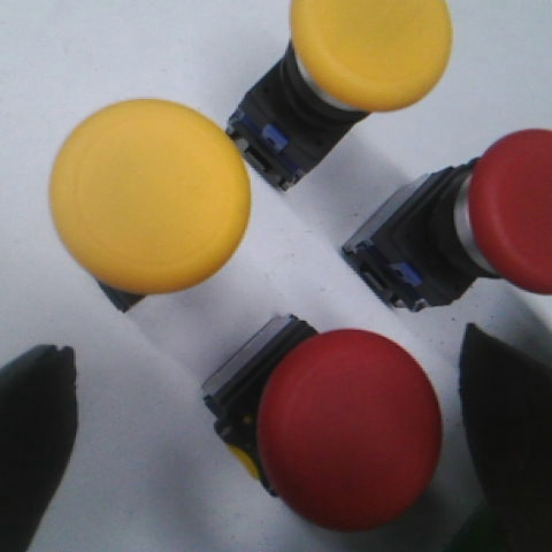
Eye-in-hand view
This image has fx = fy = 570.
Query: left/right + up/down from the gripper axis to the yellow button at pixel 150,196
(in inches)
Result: I'd say 0.9 inches left and 1.7 inches up.
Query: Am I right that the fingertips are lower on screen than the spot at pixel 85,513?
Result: No.
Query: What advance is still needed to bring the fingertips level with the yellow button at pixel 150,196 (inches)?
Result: 0.3 inches more.
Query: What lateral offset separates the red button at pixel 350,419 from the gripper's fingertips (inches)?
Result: Around 0.6 inches right.
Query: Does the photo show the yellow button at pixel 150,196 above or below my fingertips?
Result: The yellow button at pixel 150,196 appears above the fingertips in the photo.
